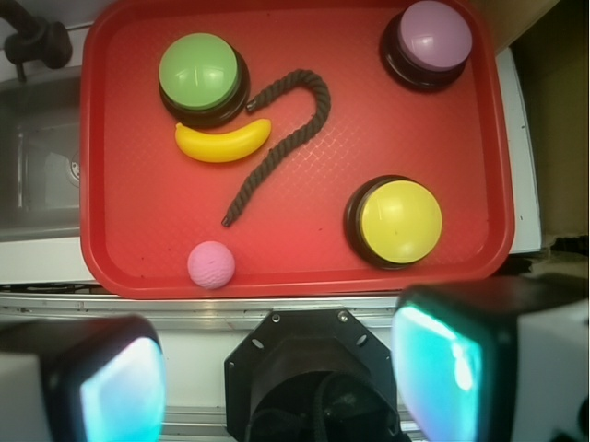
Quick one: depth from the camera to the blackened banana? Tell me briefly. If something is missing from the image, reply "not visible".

not visible

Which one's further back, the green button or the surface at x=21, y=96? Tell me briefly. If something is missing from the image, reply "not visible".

My answer is the surface at x=21, y=96.

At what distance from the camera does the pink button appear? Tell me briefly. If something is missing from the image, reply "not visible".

Depth: 10.9 inches.

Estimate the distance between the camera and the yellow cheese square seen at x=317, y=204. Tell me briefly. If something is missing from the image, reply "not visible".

not visible

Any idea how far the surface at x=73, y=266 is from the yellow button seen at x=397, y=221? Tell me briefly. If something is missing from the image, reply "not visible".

Just about 12.7 inches.

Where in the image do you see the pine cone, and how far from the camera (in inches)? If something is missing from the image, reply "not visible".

not visible

